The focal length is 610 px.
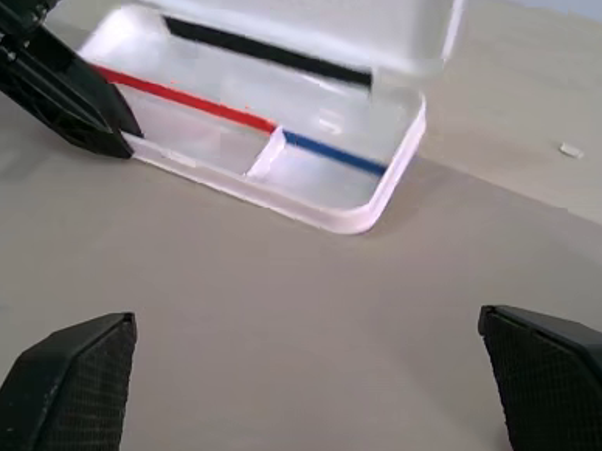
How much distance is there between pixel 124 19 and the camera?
0.384 m

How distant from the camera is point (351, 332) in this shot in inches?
9.51

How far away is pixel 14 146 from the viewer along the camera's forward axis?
331 millimetres

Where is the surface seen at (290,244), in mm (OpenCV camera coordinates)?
(-5, 9, 287)

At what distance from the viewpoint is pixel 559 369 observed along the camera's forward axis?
79 millimetres

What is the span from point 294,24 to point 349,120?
61mm

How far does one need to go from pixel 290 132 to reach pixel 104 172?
105 millimetres

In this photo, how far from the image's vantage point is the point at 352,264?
0.280 metres

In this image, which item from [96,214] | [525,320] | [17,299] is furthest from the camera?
[96,214]

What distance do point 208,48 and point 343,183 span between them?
125 mm

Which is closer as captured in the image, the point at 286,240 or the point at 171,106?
the point at 286,240

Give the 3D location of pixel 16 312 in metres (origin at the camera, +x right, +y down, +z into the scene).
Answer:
(-0.111, 0.034, 0.230)

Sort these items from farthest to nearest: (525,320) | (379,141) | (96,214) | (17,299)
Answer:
(379,141)
(96,214)
(17,299)
(525,320)

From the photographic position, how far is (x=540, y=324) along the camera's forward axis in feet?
0.288

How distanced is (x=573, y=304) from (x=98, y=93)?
0.251 m

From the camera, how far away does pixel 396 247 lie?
0.294 metres

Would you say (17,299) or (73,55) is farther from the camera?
(73,55)

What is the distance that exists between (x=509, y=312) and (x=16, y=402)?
71mm

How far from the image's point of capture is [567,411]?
7.6 centimetres

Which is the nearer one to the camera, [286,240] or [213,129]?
[286,240]

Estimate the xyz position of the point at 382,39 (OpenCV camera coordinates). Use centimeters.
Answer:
(4.0, -9.3, 31.8)

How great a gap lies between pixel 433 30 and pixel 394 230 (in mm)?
97

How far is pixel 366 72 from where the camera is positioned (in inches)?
13.30
